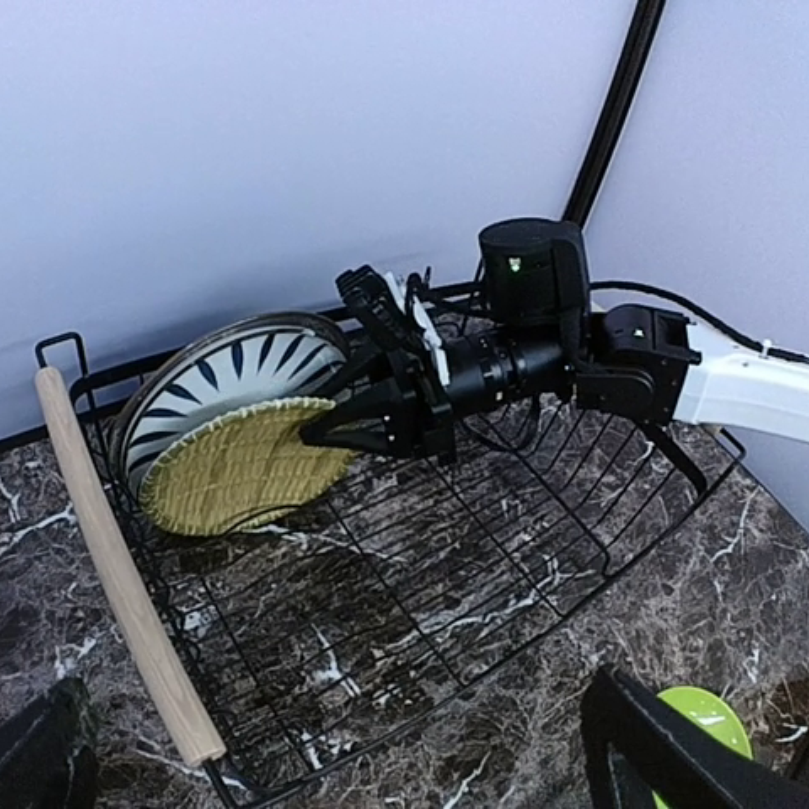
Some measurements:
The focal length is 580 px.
- Say whether the arm needs to shift left or right to align with the yellow plate located at (x=238, y=469).
- Left
- remaining fingertip advance to the yellow plate located at (x=238, y=469)?
- 0.320 m
